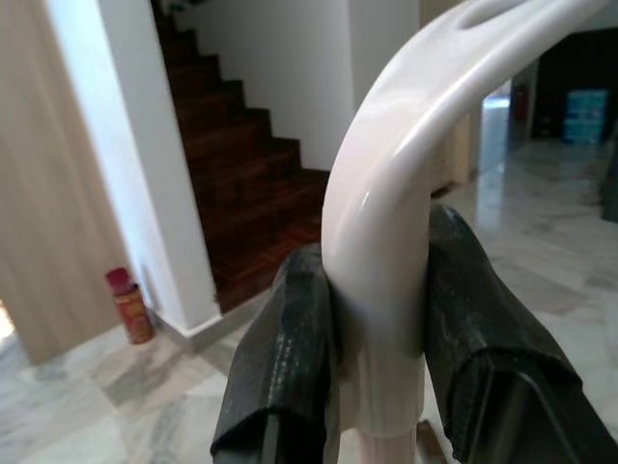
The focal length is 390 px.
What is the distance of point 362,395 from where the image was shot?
9.2cm

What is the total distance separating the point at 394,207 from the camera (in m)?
0.06

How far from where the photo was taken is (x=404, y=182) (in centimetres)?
6.0

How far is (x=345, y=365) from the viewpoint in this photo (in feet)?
0.29

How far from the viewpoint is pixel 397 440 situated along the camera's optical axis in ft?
0.34

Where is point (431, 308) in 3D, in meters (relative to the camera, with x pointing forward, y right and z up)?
(0.071, 0.022, -0.015)

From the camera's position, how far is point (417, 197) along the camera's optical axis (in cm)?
6.2

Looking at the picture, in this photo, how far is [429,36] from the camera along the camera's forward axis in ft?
0.23

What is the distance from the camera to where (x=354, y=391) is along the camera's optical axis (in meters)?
0.09

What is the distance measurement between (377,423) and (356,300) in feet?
0.15

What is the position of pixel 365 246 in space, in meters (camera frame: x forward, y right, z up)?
(0.066, 0.010, -0.003)

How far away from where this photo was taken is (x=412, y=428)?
103mm

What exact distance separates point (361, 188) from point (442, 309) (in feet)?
0.08

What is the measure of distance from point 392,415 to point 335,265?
48mm

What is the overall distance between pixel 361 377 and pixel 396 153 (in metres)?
0.05

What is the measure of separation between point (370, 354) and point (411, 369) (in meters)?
0.01

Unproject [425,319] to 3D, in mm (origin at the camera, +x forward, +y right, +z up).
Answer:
(76, 23, -18)

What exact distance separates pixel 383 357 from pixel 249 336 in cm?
3.1
